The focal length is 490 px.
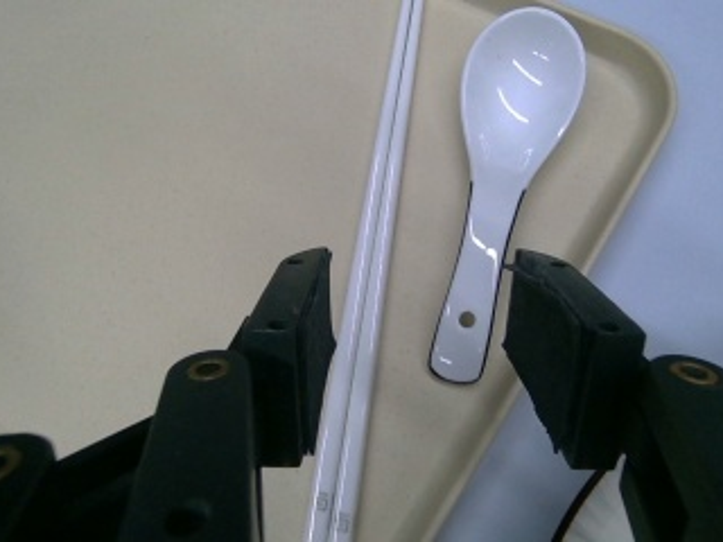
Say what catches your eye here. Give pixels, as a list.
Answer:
- white chopsticks (382, 204)

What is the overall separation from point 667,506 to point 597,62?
0.602 ft

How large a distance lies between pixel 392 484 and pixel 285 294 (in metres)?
0.11

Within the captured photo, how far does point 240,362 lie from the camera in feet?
0.24

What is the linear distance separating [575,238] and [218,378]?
0.15 meters

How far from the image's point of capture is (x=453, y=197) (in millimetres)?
191

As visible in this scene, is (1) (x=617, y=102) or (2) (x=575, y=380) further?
(1) (x=617, y=102)

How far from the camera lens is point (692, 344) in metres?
0.17

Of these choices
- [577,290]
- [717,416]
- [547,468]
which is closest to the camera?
[717,416]

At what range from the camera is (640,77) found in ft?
0.62

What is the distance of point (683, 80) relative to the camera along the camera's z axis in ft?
0.59

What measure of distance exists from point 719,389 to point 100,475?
0.09 meters

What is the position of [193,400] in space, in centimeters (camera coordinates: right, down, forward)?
(-2.2, 1.7, 6.5)

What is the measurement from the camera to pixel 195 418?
2.45 inches

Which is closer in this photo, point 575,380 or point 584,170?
point 575,380

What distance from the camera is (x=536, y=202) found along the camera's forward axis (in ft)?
0.61

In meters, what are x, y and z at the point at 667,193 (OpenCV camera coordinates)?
(0.113, -0.029, 0.176)

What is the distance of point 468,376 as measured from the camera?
17.5 cm
